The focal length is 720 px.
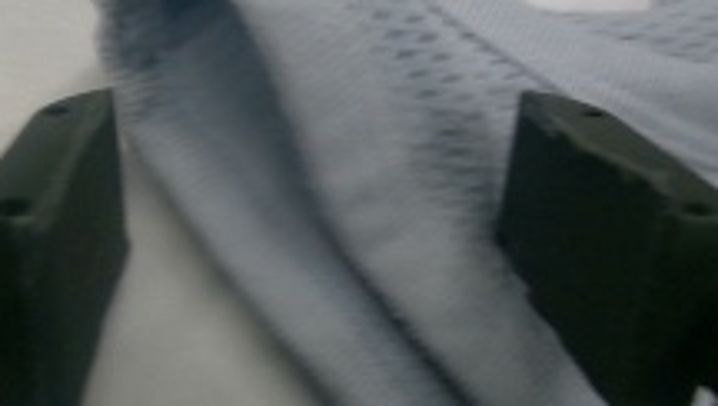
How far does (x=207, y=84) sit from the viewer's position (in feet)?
0.381

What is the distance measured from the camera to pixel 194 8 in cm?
11.8

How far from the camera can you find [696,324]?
0.088 m

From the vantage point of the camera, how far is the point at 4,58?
106 millimetres

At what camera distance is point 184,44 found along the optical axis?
117 mm

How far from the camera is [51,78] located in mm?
107

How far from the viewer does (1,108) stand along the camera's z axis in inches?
4.05

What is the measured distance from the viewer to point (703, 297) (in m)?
0.087
